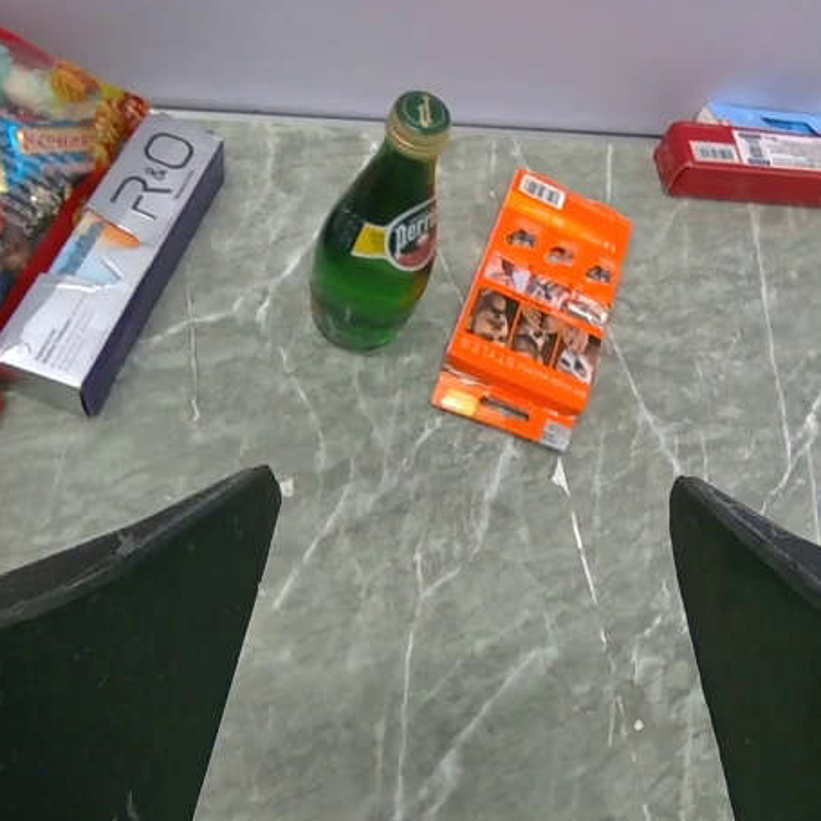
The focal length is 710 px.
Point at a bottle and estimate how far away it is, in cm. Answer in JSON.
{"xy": [378, 237], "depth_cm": 35.9}
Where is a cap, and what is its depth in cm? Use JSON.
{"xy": [421, 119], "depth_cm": 30.8}
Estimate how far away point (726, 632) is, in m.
0.112
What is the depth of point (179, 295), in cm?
43.8
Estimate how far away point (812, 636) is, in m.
0.082
